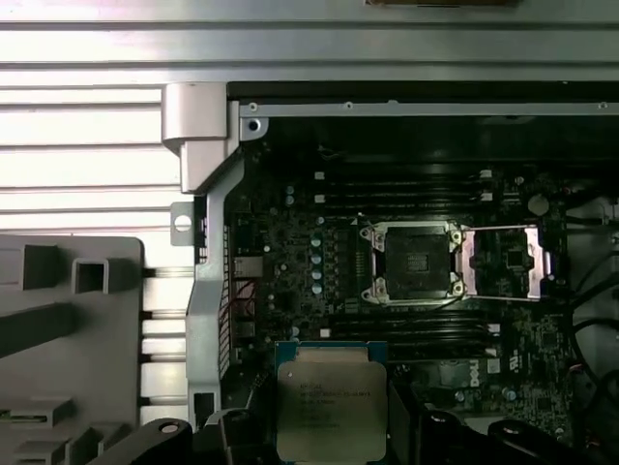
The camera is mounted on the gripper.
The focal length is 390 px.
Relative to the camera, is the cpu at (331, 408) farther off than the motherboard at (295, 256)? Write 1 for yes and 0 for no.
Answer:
0
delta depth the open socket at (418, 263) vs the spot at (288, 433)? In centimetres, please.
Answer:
Depth difference is 19.9 centimeters.
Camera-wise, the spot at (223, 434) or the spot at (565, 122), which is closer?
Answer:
The closer one is the spot at (223, 434).
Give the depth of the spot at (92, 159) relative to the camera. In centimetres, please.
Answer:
The spot at (92, 159) sits about 36.0 centimeters away.
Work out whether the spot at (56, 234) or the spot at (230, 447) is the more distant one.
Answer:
The more distant is the spot at (56, 234).
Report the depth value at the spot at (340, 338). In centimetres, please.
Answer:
33.9 centimeters or so.
